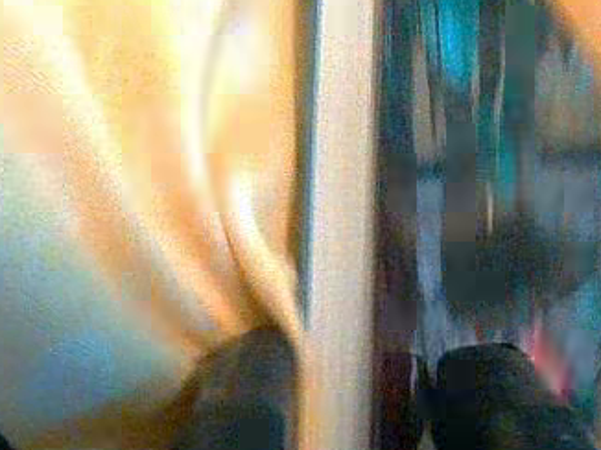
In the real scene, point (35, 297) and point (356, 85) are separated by 5.5 centimeters, point to point.
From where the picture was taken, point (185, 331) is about 9.0 centimeters away.
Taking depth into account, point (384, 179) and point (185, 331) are 3.7 centimeters apart.
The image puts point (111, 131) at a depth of 8.6 centimeters.
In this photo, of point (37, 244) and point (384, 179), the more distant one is point (384, 179).
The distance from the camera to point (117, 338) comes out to 8.4 centimeters.
